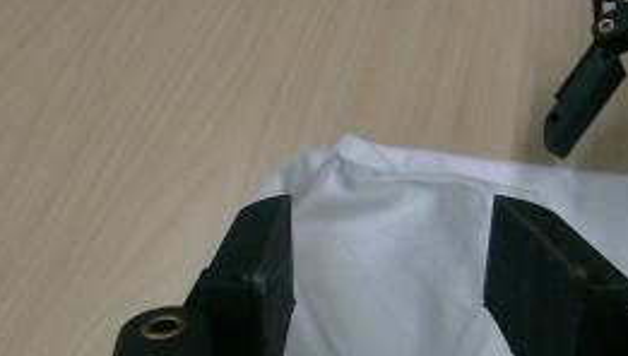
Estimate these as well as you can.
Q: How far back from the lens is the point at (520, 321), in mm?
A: 86 mm
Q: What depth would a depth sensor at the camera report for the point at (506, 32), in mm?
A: 276 mm
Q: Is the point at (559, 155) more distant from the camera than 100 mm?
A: yes
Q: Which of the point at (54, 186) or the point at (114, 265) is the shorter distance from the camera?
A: the point at (114, 265)
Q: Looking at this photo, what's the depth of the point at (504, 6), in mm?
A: 289 mm
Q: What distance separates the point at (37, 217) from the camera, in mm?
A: 256 mm
